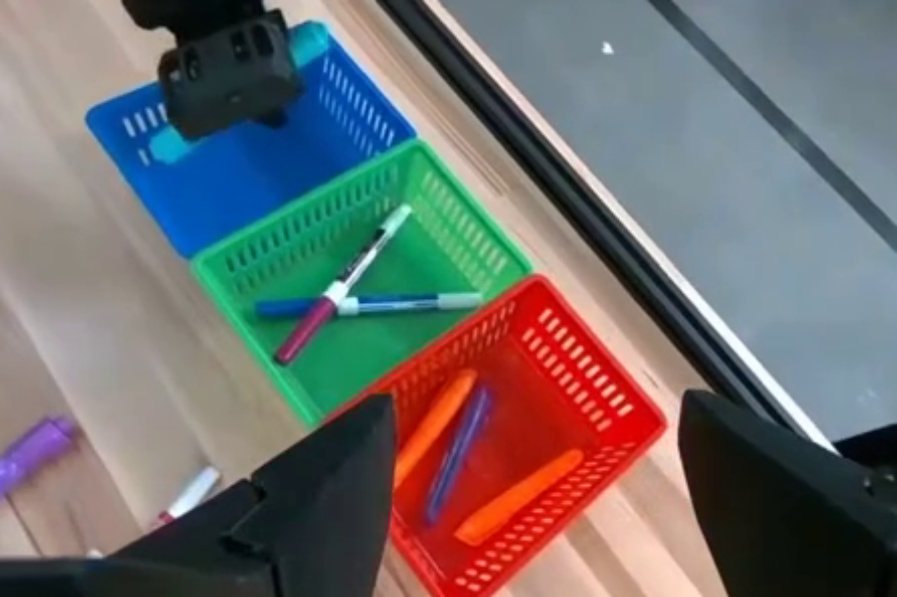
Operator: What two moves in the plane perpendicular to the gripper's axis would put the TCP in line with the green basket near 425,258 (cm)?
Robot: left by 4.9 cm, down by 6.2 cm
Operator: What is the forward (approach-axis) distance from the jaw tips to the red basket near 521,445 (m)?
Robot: about 0.237 m
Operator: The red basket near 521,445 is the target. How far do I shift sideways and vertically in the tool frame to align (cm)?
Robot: right by 1.1 cm, down by 15.5 cm
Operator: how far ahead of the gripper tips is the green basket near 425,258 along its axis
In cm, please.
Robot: about 31.1 cm
